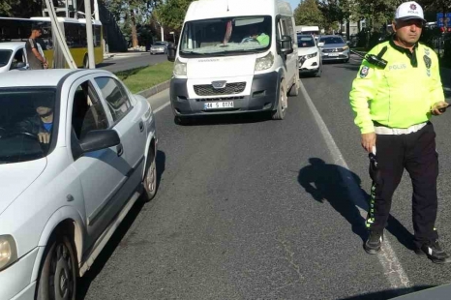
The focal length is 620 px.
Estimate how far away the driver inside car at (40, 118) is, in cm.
434.8
